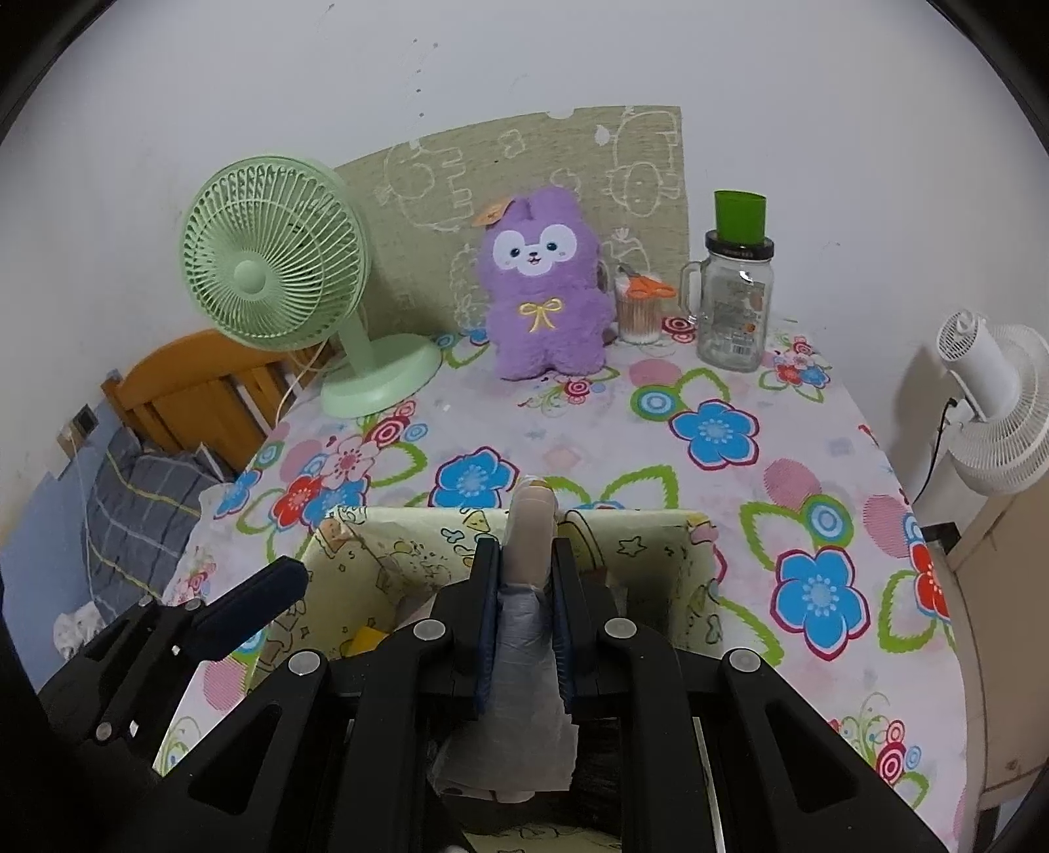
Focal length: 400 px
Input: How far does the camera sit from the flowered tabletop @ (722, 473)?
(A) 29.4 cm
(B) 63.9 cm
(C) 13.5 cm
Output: (A) 29.4 cm
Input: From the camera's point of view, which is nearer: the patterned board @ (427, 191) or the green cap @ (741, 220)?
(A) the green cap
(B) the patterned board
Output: (A) the green cap
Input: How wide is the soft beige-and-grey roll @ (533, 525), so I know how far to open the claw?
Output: 1.3 cm.
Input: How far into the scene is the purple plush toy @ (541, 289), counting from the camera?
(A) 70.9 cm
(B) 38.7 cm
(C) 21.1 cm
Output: (B) 38.7 cm
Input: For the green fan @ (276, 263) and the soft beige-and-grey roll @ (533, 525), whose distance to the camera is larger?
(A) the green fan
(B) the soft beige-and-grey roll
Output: (A) the green fan
